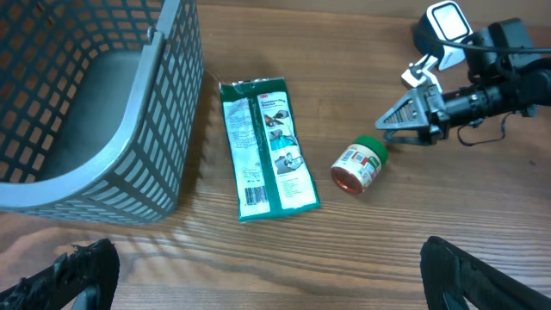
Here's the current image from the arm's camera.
Query: Which side of the jar, right or left in the camera view, faces away from the barcode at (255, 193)?
(A) right (B) left
Result: A
Query: From the camera's view, is the claim 'the jar is not left of the barcode' mistaken?
(A) no (B) yes
Result: A
